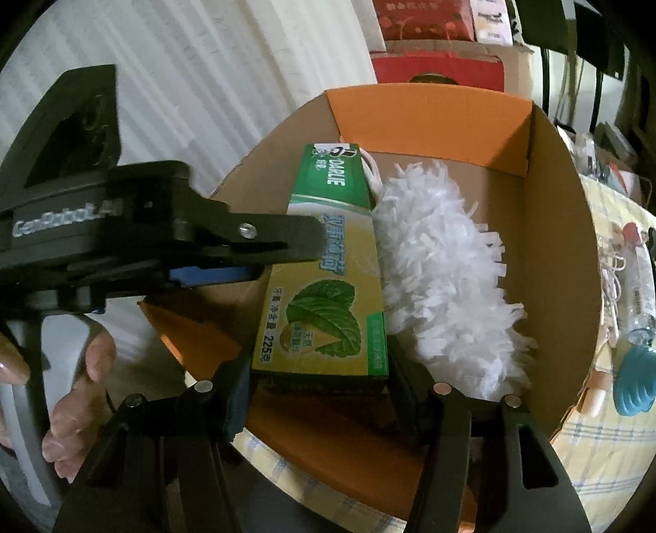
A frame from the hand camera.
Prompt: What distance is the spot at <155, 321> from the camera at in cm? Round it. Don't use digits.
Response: Fourteen centimetres

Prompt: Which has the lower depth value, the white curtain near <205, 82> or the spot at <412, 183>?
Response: The spot at <412, 183>

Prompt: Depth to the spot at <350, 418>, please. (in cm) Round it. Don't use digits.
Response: Fourteen centimetres

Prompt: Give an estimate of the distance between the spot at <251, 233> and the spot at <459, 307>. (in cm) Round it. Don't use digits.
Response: Ten centimetres

